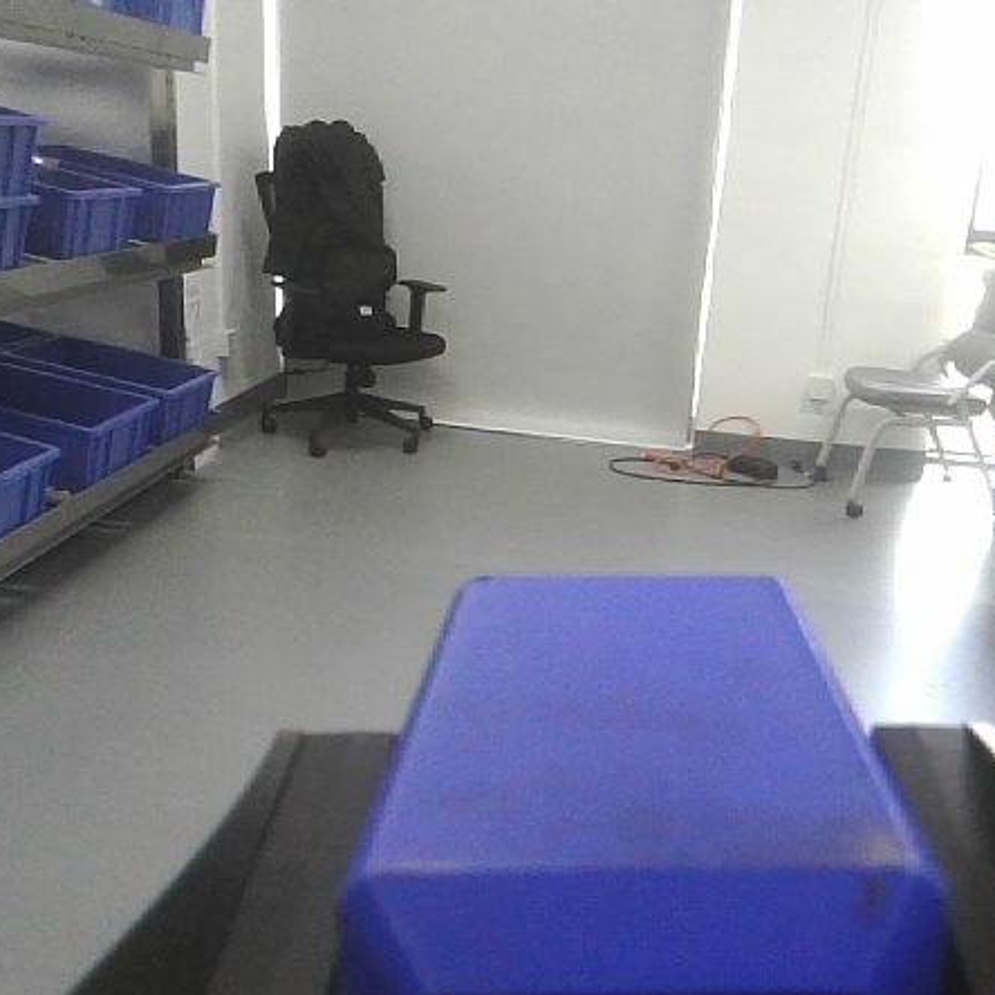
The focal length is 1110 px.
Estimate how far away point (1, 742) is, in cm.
188.3
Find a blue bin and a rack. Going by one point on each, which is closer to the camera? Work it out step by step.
Blue bin: pixel (642, 852), depth: about 7.9 cm
Rack: pixel (39, 281), depth: about 217.8 cm
Comparison: 7.9 < 217.8
Closer to the camera: blue bin
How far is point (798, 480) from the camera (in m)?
3.901
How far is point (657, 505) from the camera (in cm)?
345.9
